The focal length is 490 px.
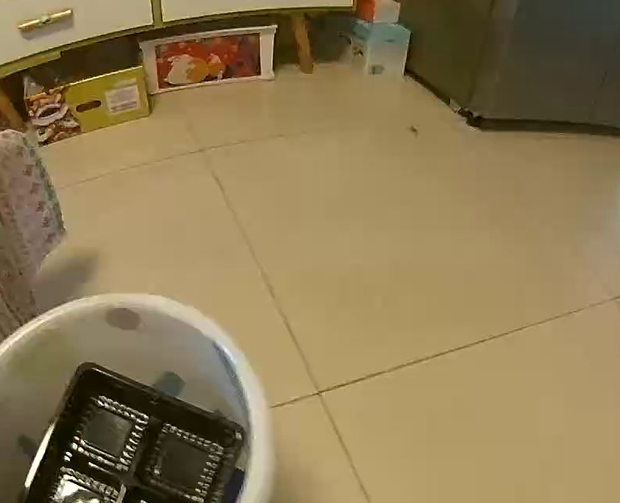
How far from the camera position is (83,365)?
25.3cm

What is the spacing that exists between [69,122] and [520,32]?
1.01 m

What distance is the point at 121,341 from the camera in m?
0.27

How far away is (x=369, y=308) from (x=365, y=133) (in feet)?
1.67

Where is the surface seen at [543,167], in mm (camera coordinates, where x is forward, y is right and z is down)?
(1054, 544, -230)

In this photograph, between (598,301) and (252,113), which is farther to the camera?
(252,113)

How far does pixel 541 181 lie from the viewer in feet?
3.30

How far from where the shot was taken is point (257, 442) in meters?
0.20

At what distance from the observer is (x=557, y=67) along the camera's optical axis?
1.06m

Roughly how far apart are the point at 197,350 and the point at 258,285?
434mm

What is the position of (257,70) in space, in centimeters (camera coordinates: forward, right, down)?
(121.4, -12.6, -48.6)

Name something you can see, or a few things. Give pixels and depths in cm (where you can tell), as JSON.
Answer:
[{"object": "black compartment tray", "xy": [134, 464]}, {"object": "low cabinet", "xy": [55, 24], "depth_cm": 88.6}]

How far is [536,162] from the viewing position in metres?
1.07

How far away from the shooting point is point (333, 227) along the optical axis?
0.80 m

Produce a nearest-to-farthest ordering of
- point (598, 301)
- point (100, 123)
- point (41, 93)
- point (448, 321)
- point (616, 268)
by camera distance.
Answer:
1. point (448, 321)
2. point (598, 301)
3. point (616, 268)
4. point (41, 93)
5. point (100, 123)

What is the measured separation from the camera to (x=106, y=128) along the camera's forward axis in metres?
1.03

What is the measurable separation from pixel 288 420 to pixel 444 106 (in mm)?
967

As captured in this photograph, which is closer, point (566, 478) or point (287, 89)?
point (566, 478)
